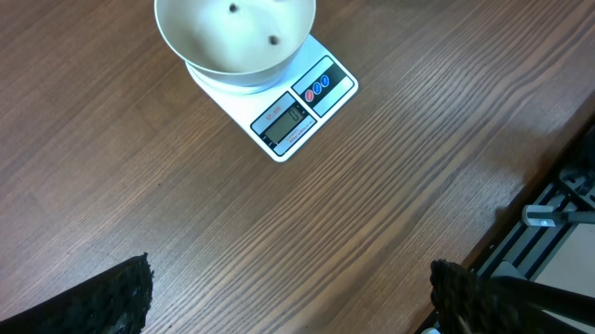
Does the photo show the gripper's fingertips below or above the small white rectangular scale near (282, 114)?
Below.
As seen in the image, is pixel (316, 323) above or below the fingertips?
Below.
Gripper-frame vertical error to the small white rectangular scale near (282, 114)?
Down: 1.3 inches.
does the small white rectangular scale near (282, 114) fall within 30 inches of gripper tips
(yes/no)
Yes.
